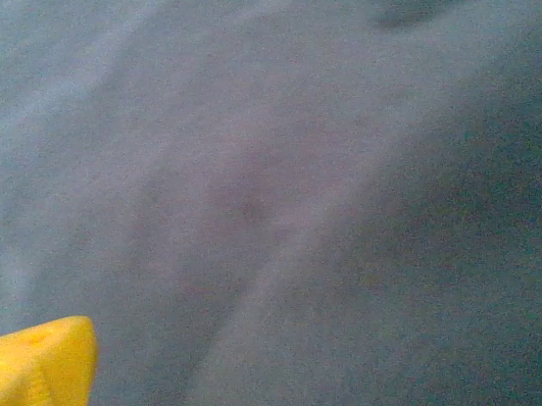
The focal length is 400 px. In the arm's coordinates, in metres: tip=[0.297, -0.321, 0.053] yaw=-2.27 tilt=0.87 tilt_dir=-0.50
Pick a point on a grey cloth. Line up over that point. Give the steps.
Grey cloth: at (279, 161)
Spot straight below the gripper: (274, 340)
Offset right in the image ≈ 0.004 m
Offset up in the image ≈ 0.059 m
Image right, in the arm's axes = (cos(yaw), sin(yaw)) = (cos(-2.27), sin(-2.27)) = (-0.644, -0.765)
Image up, in the arm's axes = (-sin(yaw), cos(yaw)) = (0.765, -0.644)
Move = offset right × image right + offset up × image up = 0.004 × (-0.644, -0.765) + 0.059 × (0.765, -0.644) = (0.043, -0.041) m
Goal = tip + move = (0.297, -0.321) + (0.043, -0.041) = (0.340, -0.362) m
Distance to move = √(0.043² + (-0.041)²) = 0.059 m
Lined up to begin with (within 0.02 m)? 0.059 ≥ 0.02, so no
